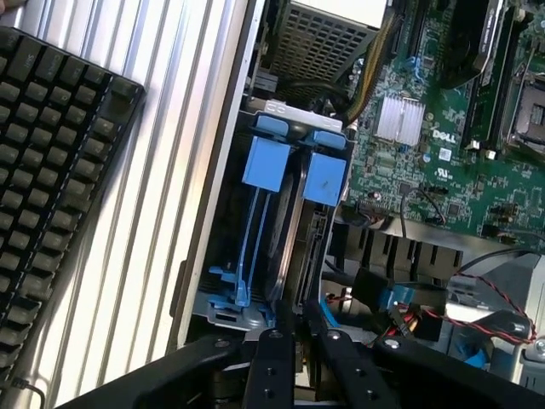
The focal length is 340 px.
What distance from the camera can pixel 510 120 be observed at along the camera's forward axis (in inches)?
13.96

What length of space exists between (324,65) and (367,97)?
1.74 inches

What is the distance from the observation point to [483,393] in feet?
0.254

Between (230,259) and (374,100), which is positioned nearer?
(230,259)

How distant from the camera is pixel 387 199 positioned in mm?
338

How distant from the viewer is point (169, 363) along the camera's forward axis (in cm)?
9.0

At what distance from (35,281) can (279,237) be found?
227mm

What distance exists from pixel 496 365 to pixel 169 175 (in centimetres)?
30.4

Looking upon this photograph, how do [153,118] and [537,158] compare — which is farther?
[537,158]

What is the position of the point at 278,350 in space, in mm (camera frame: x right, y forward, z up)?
(2, 97, -41)

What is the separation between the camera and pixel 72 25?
318 mm

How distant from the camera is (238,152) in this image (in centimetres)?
18.8

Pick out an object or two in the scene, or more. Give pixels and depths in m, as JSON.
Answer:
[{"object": "keyboard", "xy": [51, 170], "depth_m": 0.282}, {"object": "disk", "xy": [289, 239], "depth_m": 0.192}]

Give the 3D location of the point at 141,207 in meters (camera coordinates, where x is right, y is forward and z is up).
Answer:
(-0.128, 0.328, 0.001)

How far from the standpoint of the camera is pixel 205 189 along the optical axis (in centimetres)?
16.8

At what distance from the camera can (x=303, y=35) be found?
0.661 ft

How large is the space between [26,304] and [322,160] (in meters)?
0.284

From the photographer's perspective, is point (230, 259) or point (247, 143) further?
point (230, 259)
